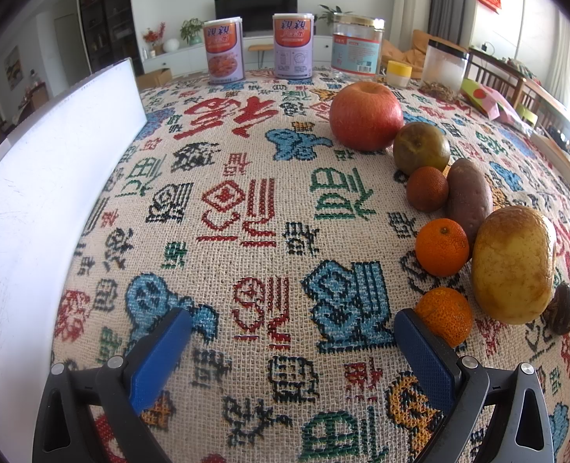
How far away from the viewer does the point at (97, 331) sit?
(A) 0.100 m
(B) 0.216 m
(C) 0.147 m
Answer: (A)
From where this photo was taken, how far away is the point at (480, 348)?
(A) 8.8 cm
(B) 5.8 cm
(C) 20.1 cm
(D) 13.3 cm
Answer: (A)
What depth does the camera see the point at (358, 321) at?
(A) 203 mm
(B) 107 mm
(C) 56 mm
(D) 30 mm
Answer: (B)
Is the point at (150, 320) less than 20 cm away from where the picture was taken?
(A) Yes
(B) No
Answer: (A)
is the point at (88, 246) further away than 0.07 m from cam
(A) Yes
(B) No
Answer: (A)
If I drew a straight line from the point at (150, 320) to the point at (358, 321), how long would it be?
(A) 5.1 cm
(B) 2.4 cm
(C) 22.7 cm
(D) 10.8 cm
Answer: (D)
